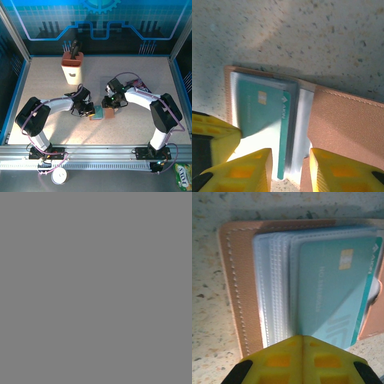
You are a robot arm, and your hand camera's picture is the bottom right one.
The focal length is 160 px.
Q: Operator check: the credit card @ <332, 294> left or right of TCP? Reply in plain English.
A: Should be right.
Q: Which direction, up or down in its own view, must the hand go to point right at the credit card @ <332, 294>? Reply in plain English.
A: Go up.
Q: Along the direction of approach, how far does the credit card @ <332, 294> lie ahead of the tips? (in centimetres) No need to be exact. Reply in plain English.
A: Around 1 centimeter to go.
